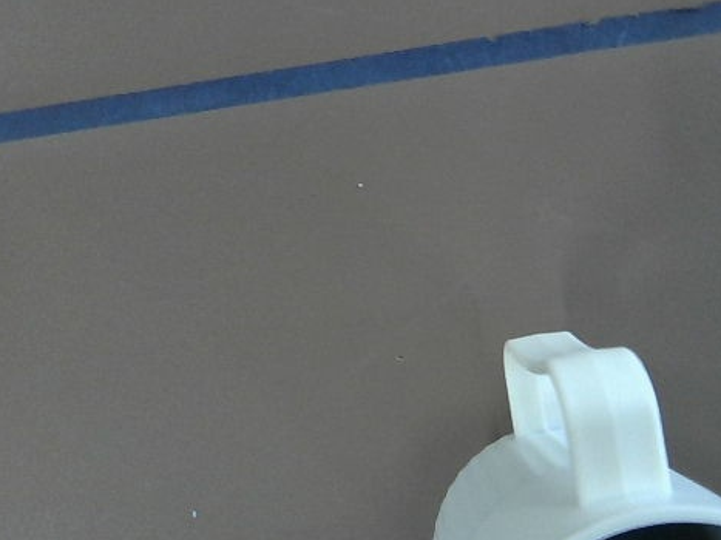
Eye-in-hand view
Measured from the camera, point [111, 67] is 9.8 inches away.
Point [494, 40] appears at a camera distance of 9.3 inches.
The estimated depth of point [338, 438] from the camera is 9.8 inches.
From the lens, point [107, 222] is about 9.9 inches away.
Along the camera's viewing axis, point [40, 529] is 10.2 inches out.
